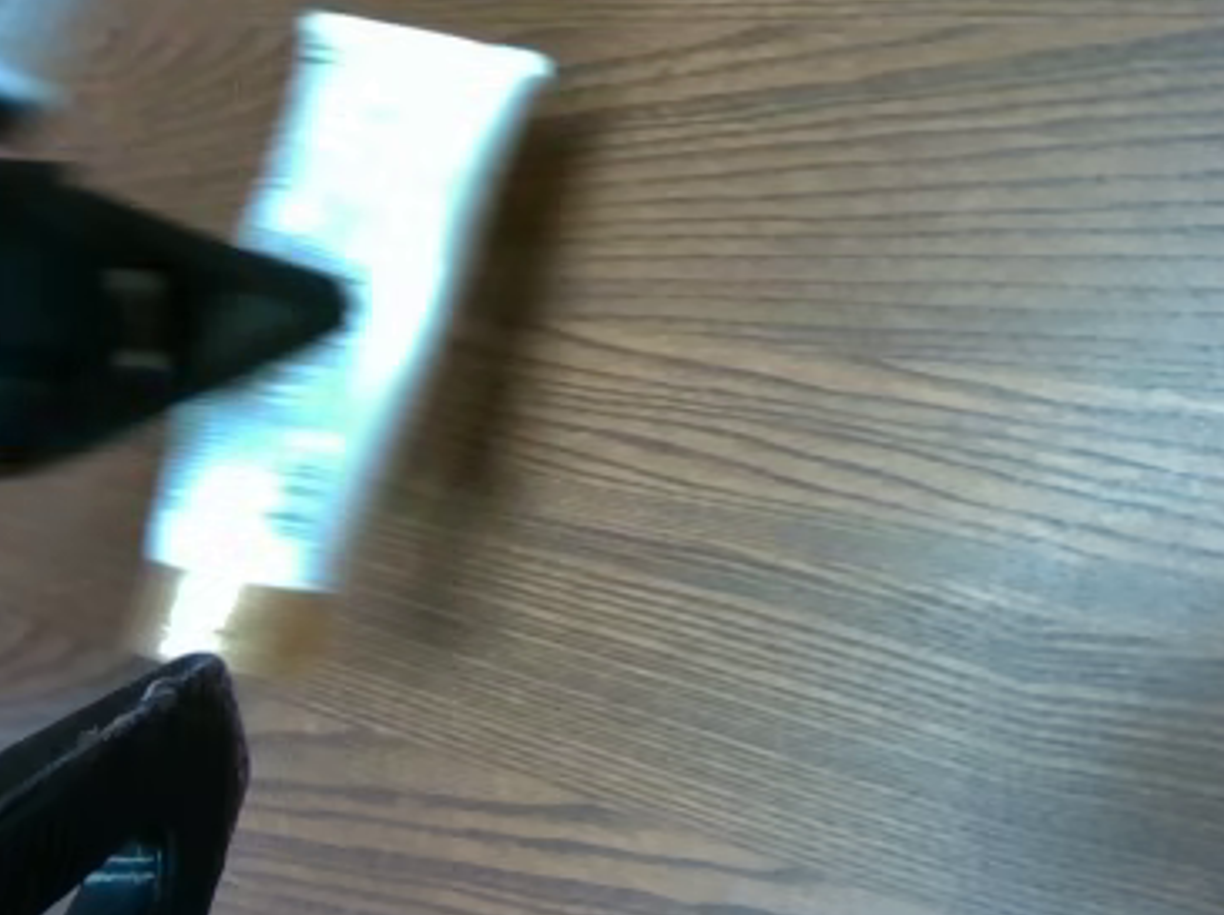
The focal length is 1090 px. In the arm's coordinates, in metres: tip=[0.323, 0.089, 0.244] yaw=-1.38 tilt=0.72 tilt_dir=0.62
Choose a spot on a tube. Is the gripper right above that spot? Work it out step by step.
Tube: at (407, 108)
Spot straight below the gripper: (1056, 609)
Error right in the image ≈ -0.188 m
Error up in the image ≈ 0.154 m
Image right, in the arm's axes = (cos(yaw), sin(yaw)) = (cos(-1.38), sin(-1.38)) = (0.190, -0.982)
Image up, in the arm's axes = (-sin(yaw), cos(yaw)) = (0.982, 0.190)
Move = error right × image right + error up × image up = -0.188 × (0.190, -0.982) + 0.154 × (0.982, 0.190) = (0.116, 0.214) m
New position = tip + move = (0.323, 0.089) + (0.116, 0.214) = (0.439, 0.303) m
Length of the move = √(0.116² + 0.214²) = 0.243 m
Lined up (within 0.02 m)? 0.243 ≥ 0.02, so no
